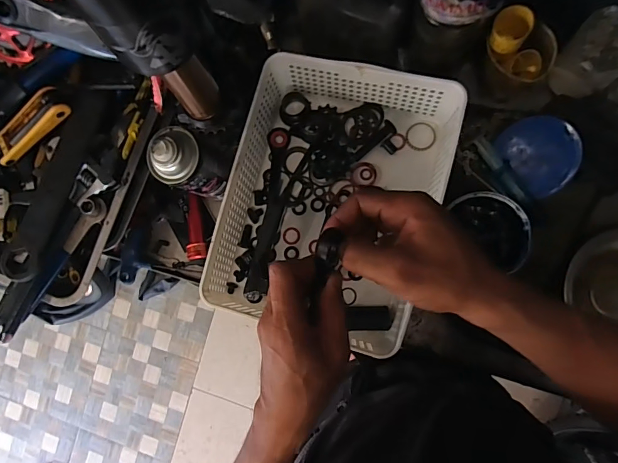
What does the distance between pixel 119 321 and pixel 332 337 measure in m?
1.46

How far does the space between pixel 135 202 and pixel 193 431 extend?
1.24 metres

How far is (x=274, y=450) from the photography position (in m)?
0.30

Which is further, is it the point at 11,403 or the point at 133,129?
the point at 11,403

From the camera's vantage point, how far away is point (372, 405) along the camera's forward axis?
42.3cm

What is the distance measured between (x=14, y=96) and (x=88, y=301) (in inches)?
46.45

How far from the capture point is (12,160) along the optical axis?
0.54 metres

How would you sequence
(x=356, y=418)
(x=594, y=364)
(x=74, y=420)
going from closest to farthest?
(x=594, y=364)
(x=356, y=418)
(x=74, y=420)

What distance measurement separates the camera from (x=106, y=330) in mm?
1493

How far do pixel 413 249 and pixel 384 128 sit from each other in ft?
1.07

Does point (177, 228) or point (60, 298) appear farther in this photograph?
point (177, 228)

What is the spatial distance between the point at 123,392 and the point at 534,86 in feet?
5.21

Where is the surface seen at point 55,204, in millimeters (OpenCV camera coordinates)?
(-334, -35, 500)

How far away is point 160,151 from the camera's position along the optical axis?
41.7cm

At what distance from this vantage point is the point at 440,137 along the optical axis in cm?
55.7

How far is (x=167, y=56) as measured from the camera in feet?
0.76

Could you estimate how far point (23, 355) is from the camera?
4.962 feet

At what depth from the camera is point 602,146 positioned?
54.5 centimetres

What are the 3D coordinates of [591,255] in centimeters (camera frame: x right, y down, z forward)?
(36.7, 3.5, 55.0)

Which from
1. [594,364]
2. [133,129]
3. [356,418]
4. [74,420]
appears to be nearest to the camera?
[594,364]

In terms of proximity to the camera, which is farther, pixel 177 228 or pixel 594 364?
pixel 177 228

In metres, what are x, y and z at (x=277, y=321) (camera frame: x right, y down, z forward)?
(-0.024, 0.067, 0.285)

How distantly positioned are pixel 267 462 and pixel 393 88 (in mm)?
448
